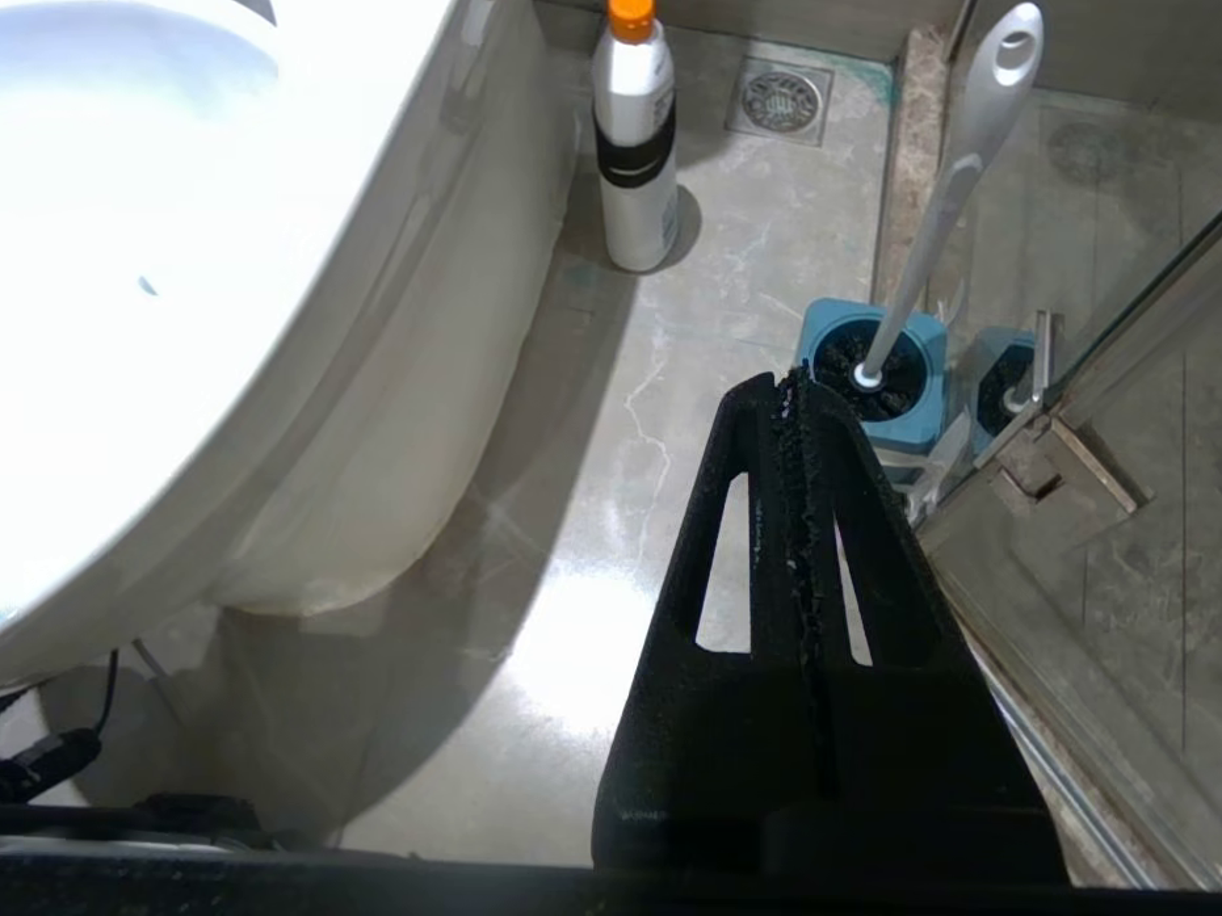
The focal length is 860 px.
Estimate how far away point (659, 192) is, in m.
0.717
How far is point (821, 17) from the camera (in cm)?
90.6
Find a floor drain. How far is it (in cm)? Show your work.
Position in the image: (780, 97)
Edges: (735, 92), (824, 108)
Span in pixels = √((824 - 735)² + (108 - 92)²) = 90 px
Real span ≈ 9.7 cm
Distance = focal length × real span / span in pixels = 860 × 9.7 / 90 = 92.7 cm
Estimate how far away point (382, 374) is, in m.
0.523
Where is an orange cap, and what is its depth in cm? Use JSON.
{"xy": [628, 21], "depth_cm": 57.5}
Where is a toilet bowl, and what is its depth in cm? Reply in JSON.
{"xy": [185, 327], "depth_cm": 32.2}
